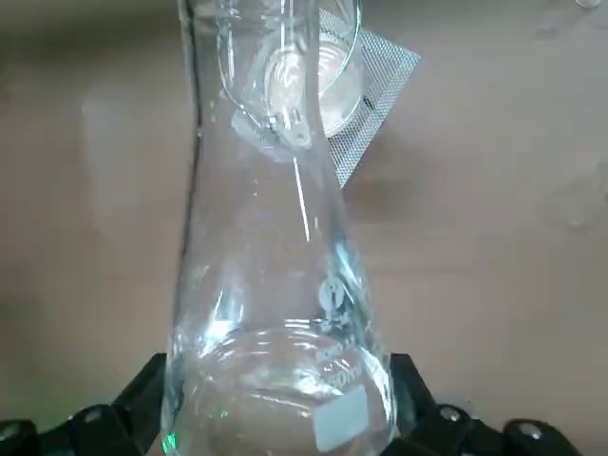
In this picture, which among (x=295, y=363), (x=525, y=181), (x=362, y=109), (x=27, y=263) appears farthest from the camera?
(x=27, y=263)

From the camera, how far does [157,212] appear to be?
484 mm

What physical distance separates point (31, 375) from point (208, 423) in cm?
57.3

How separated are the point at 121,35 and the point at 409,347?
534mm

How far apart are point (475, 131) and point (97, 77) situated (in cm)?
47.8

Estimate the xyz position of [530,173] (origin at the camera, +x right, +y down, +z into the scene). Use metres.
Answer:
(0.244, -0.061, 0.396)

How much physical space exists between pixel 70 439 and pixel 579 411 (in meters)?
0.505

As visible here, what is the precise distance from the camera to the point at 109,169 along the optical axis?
0.491 m

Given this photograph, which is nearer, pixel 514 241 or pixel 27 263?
pixel 514 241

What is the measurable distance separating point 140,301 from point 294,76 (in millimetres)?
379

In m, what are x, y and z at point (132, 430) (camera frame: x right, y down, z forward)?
(-0.050, 0.059, 0.106)

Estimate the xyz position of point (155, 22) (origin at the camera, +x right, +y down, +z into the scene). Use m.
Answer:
(-0.189, -0.262, 0.461)

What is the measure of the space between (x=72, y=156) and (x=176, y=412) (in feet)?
1.577

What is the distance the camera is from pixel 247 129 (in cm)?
28.5

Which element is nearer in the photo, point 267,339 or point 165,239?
point 267,339

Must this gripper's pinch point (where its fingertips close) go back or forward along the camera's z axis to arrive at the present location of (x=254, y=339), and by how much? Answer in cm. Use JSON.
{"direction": "forward", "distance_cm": 2.5}

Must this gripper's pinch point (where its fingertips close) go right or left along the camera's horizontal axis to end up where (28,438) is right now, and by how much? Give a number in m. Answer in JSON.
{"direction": "left", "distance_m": 0.062}

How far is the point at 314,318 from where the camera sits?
0.738 ft

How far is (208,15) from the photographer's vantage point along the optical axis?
266 mm

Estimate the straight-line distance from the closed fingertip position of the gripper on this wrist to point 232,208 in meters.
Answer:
0.170

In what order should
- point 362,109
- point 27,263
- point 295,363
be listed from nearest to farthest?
point 295,363, point 362,109, point 27,263

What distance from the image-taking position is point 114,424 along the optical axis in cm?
9.6

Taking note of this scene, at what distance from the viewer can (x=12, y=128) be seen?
51.3cm

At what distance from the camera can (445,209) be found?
0.416 meters

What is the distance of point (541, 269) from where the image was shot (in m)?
0.402

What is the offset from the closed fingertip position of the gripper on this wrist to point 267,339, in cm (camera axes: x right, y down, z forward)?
(-1.0, -0.1, 2.4)

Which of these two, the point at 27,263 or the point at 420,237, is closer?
the point at 420,237
